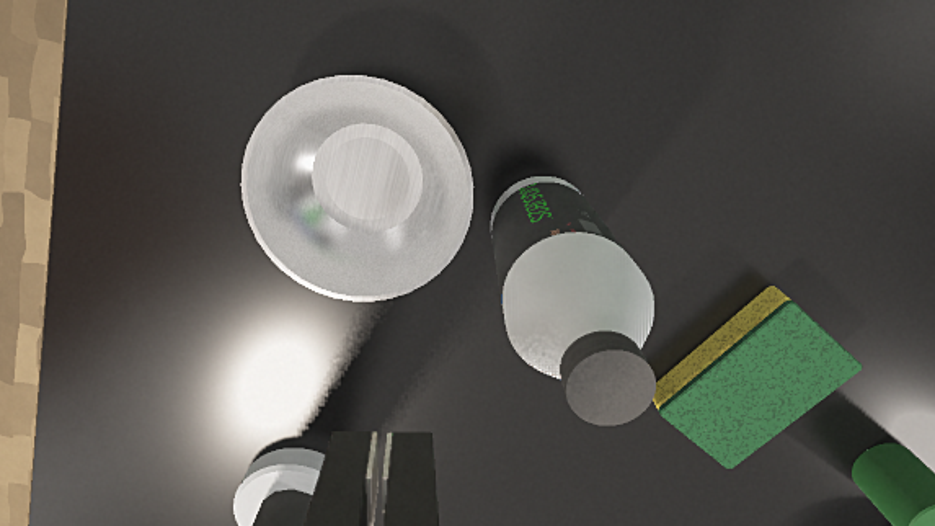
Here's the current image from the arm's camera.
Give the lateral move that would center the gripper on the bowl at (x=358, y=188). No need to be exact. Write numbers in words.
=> Three centimetres to the left.
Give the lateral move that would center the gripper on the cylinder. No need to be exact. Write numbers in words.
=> Thirty-two centimetres to the right.
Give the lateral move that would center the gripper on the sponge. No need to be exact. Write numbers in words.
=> Twenty-one centimetres to the right.
